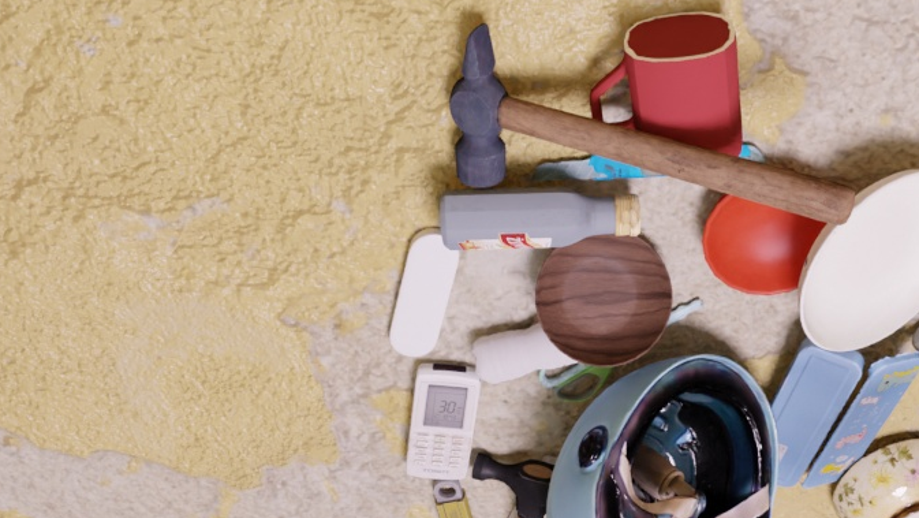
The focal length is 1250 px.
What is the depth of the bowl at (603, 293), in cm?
108.8
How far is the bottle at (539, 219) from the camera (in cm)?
102.9
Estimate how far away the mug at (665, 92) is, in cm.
96.3
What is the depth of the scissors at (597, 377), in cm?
115.9
